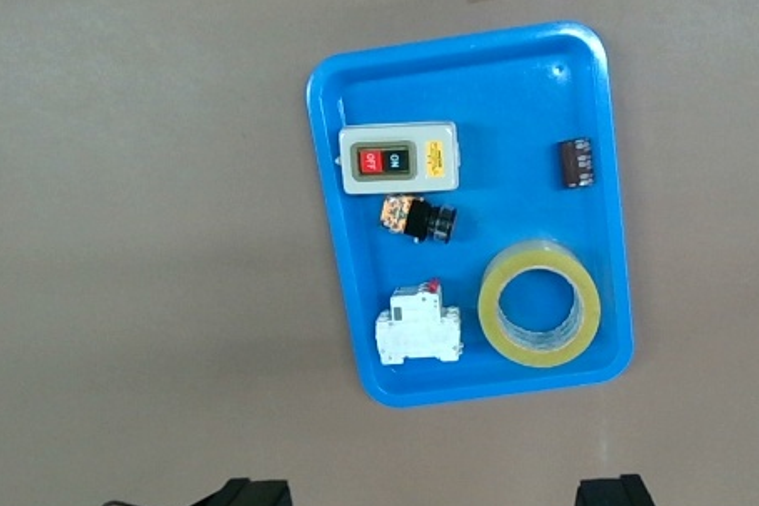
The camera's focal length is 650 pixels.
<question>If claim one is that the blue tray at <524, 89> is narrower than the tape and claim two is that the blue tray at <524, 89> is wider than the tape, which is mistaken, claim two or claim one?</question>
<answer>claim one</answer>
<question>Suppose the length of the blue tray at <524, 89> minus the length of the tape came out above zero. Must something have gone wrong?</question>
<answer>no</answer>
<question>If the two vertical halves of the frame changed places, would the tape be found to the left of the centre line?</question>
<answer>yes</answer>
